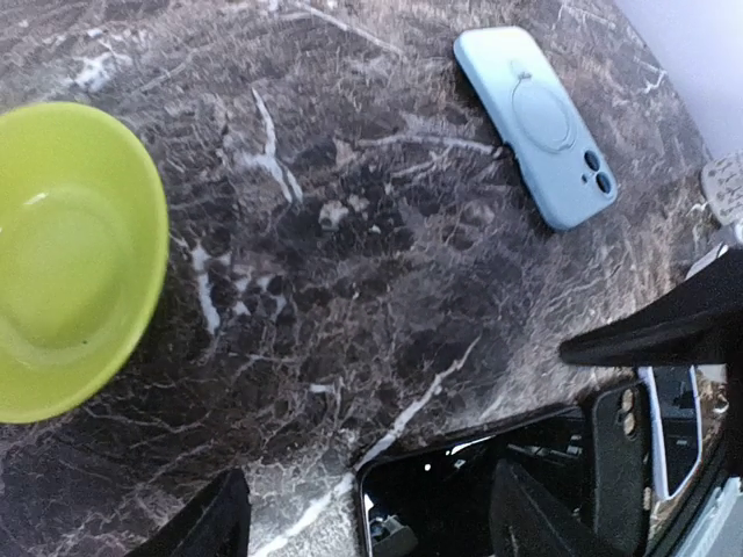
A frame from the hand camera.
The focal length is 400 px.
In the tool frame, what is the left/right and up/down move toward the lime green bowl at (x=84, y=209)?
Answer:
Left 4.7 inches and up 2.3 inches.
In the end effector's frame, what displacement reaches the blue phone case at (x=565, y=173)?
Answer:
Right 5.2 inches, up 2.2 inches and forward 7.1 inches.
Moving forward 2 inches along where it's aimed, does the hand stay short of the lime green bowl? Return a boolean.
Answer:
True
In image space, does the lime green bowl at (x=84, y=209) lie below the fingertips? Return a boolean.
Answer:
False.
